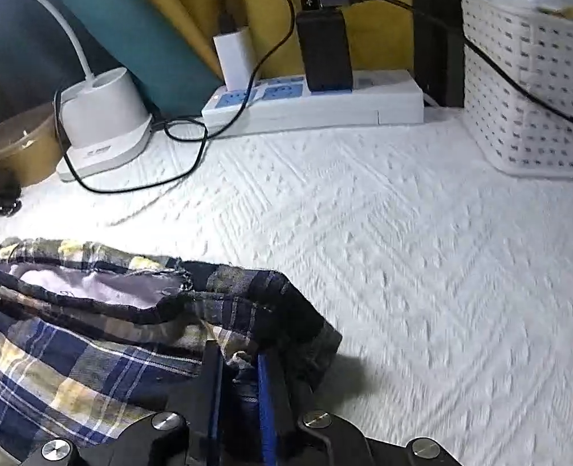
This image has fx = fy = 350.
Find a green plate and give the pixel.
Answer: I'd need a view that shows the green plate, and this one doesn't.
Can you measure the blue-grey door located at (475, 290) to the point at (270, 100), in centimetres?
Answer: The camera can't see the blue-grey door from here.
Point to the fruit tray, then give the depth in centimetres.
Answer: The camera can't see the fruit tray from here.
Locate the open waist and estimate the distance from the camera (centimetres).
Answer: (87, 284), 13.5cm
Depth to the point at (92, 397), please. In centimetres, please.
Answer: About 10.8cm.
